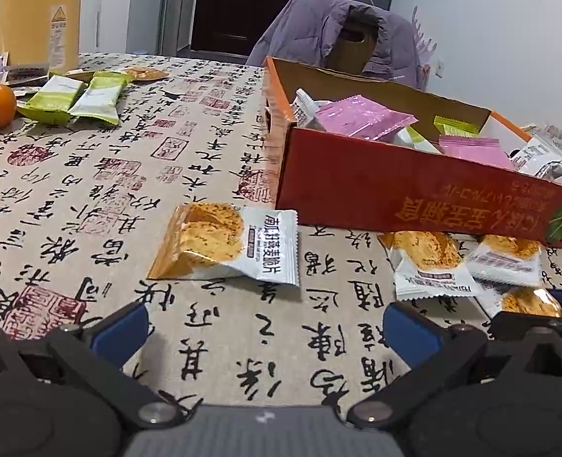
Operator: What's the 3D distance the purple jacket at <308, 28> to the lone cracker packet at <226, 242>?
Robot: Roughly 43.6 inches.
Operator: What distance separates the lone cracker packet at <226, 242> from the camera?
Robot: Roughly 8.0 inches.
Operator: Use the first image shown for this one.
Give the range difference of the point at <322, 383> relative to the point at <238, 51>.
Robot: Roughly -163.6 inches.
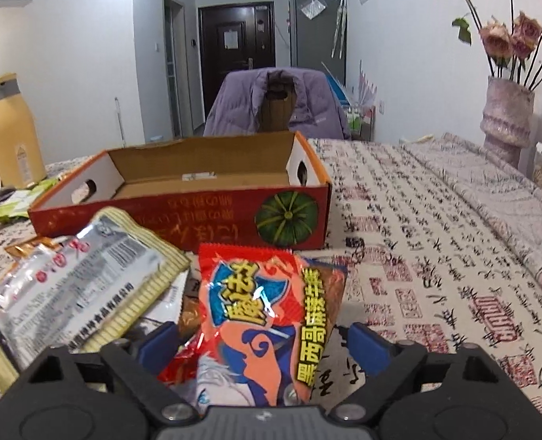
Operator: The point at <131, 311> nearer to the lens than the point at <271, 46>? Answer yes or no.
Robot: Yes.
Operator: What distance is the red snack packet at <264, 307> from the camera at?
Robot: Roughly 6.2 inches.
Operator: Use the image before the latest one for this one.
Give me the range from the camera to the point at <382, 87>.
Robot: Roughly 16.5 inches.
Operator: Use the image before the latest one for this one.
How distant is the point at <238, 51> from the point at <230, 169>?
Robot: Roughly 181.2 inches.
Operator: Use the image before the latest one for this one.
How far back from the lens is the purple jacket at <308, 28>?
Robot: Roughly 42.6 inches.
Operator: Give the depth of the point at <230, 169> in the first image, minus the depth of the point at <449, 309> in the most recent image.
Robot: 3.4 inches.
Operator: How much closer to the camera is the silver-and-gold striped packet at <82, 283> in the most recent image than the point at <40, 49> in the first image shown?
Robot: 9.4 inches.
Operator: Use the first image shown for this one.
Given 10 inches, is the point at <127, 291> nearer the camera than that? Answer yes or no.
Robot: Yes.
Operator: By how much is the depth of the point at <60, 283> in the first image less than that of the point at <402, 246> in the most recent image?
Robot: 5.0 inches.
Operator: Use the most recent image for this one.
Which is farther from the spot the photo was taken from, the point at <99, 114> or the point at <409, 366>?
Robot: The point at <99, 114>.
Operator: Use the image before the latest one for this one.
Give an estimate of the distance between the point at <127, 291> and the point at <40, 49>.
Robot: Roughly 17.7 inches.
